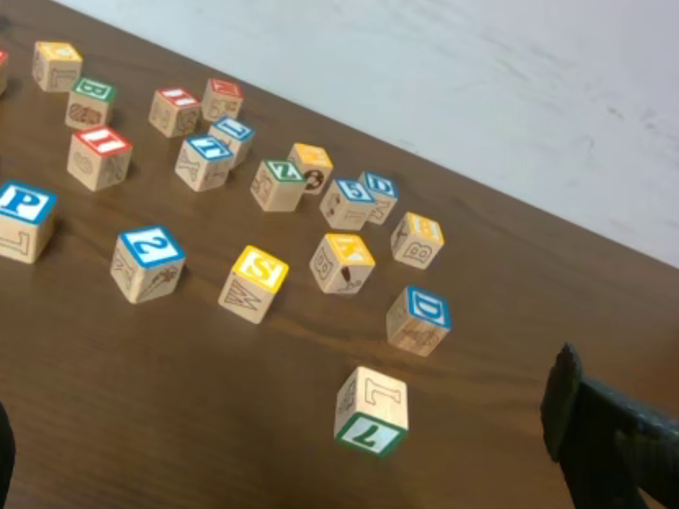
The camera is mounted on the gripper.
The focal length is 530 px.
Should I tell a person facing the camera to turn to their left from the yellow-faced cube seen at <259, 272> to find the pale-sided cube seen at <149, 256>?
no
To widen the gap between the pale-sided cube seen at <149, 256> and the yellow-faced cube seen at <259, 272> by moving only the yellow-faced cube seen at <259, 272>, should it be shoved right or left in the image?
right
